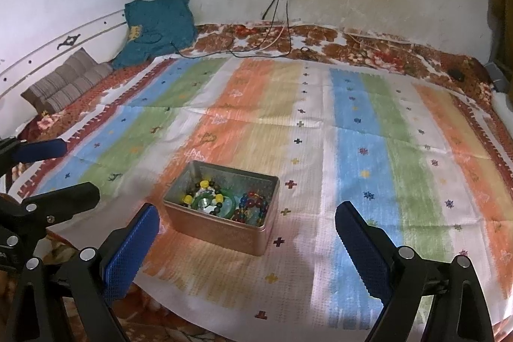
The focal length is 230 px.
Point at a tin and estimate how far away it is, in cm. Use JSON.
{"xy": [214, 229], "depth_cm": 27.8}
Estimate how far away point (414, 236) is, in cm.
27.9
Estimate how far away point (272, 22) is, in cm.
108.0
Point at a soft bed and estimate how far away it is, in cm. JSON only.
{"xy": [382, 140], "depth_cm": 46.5}
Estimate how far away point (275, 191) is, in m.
0.296
